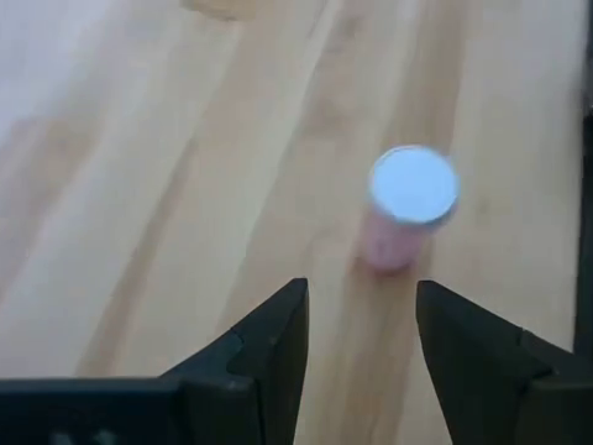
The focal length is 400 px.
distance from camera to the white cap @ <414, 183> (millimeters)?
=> 125mm
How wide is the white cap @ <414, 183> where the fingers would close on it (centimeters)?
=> 2.8cm
